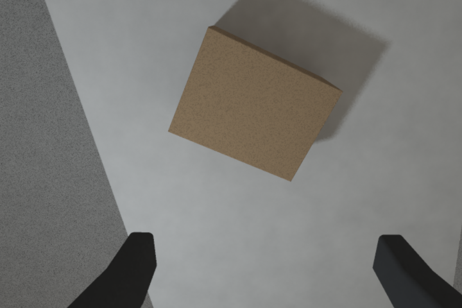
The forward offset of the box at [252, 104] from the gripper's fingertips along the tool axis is 0.24 m.
